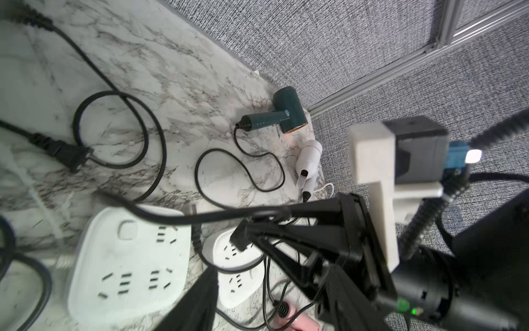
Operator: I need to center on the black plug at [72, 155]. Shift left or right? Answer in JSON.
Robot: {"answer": "left"}
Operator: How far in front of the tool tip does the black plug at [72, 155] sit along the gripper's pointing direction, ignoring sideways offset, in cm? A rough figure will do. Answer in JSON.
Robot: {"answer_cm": 10}
